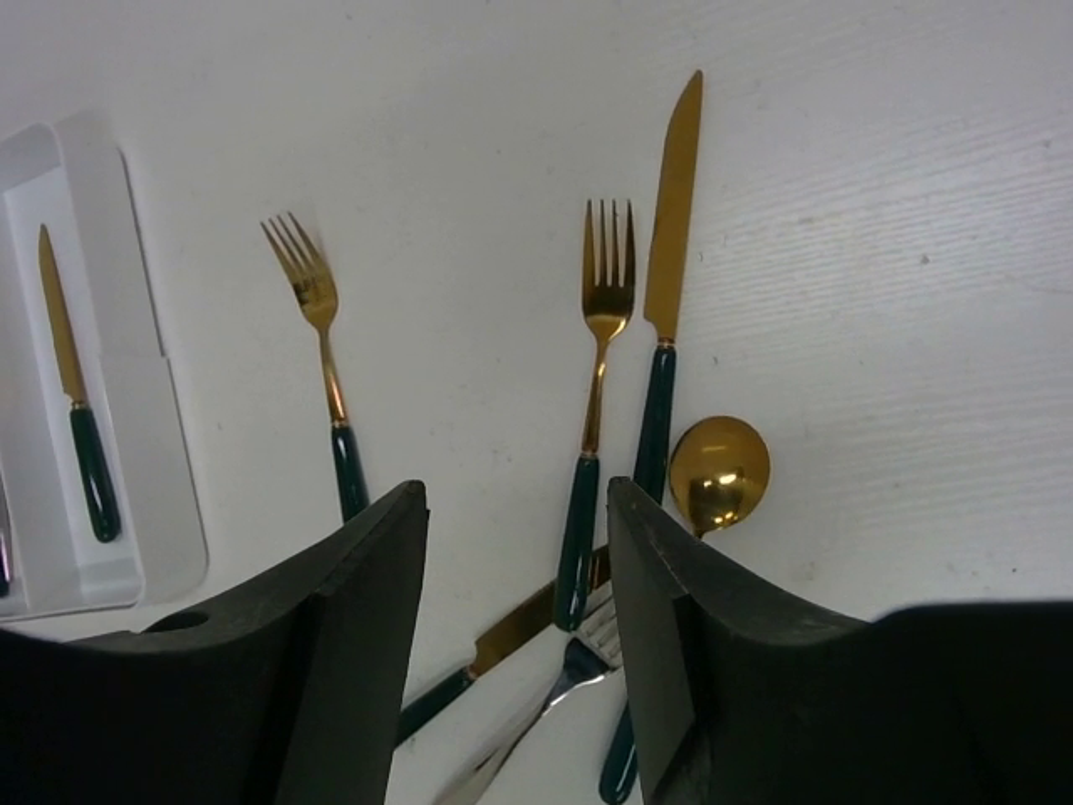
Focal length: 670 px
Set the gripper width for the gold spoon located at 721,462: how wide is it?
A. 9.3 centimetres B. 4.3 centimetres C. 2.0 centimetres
B. 4.3 centimetres
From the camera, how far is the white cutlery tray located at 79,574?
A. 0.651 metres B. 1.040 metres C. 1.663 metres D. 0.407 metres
D. 0.407 metres
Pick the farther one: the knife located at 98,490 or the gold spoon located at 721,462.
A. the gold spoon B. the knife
B. the knife
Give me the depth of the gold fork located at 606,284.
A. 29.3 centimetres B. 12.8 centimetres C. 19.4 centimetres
A. 29.3 centimetres
